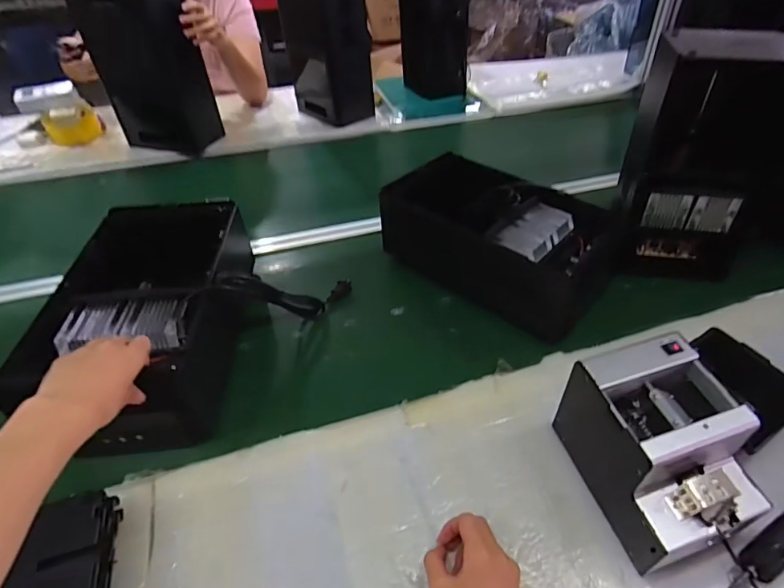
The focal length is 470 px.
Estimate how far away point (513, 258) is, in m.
0.711
